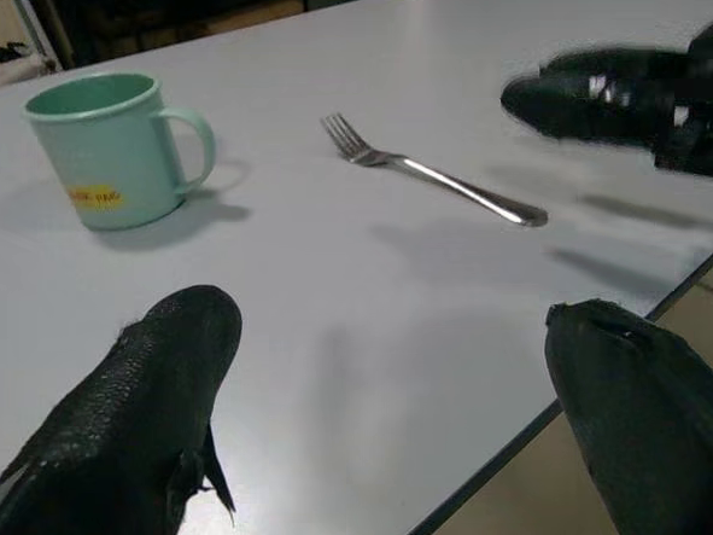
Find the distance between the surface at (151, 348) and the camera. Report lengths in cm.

I'd say 7.1 cm.

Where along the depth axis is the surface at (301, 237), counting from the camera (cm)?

Estimated at 30.0 cm.

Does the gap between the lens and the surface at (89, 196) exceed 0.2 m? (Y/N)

Y.

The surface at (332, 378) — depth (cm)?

Maybe 21.7 cm.

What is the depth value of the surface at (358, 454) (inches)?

Maybe 7.5 in.

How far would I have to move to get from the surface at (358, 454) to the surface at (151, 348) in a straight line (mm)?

That's roughly 137 mm.

